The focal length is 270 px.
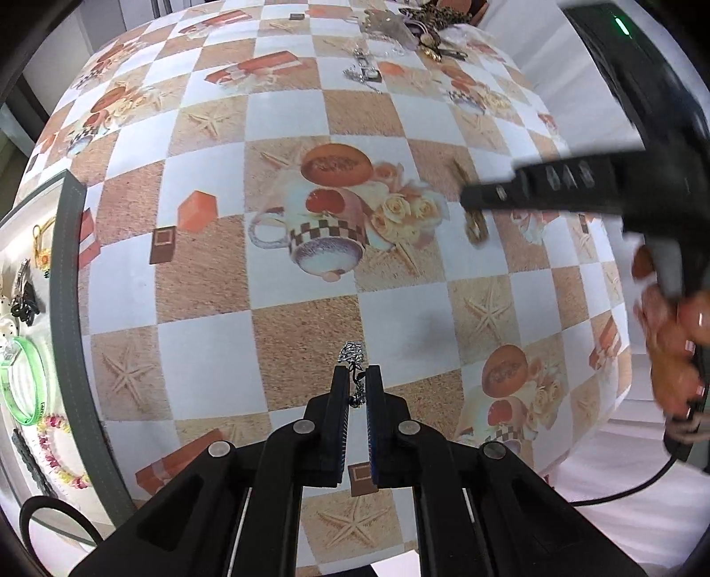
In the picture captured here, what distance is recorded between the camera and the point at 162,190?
149 mm

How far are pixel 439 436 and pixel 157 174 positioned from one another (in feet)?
0.777

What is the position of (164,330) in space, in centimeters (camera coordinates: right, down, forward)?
(-12.2, 1.7, 14.0)

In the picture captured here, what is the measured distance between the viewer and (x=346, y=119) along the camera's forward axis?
19.1 centimetres

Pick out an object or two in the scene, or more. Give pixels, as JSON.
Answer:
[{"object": "silver chain", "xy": [352, 355]}]

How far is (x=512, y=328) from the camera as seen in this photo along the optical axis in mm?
199

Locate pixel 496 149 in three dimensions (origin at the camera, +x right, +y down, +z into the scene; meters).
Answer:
(0.147, -0.163, 0.230)

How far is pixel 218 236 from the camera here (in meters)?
0.156

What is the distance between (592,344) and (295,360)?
12.39 inches

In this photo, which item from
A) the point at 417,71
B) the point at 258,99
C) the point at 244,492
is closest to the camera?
the point at 244,492

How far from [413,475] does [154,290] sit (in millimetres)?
176

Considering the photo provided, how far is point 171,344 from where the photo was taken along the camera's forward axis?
141mm

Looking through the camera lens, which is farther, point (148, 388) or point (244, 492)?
point (148, 388)

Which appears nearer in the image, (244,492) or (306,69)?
(244,492)

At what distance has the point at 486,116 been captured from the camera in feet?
0.780

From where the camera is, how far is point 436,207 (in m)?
0.197

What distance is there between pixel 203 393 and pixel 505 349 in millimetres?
218

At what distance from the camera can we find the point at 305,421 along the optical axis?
80 millimetres
